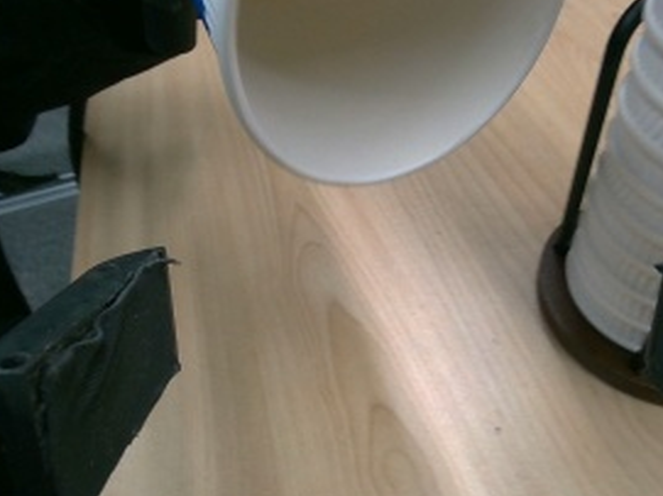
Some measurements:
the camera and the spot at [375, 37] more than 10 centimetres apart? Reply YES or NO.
YES

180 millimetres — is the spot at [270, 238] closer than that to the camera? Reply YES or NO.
NO

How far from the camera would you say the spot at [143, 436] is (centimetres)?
About 22.1 centimetres

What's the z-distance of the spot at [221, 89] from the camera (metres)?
About 0.397 metres

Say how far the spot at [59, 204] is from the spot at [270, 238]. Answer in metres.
About 1.195 metres

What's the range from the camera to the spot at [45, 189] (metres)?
About 1.343 metres

